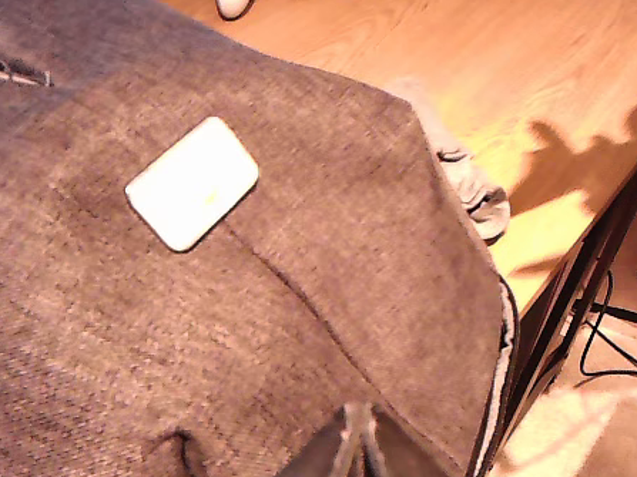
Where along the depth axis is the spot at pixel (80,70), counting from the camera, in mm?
243 mm from the camera.
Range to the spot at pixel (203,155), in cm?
Estimated at 23.5 cm.
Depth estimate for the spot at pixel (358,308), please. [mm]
It's 257 mm away.
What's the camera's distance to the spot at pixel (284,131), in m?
0.254 m.
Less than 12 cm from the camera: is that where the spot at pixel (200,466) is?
No.
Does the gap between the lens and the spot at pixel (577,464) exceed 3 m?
No.
